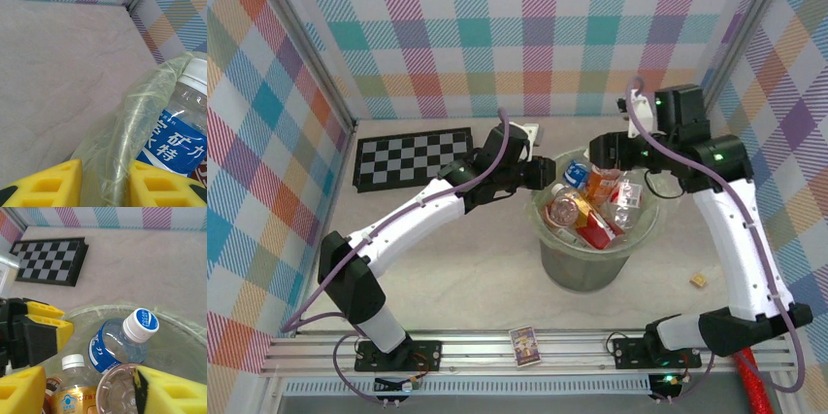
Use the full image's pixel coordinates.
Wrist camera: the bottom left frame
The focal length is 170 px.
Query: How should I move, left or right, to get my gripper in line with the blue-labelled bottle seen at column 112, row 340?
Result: right
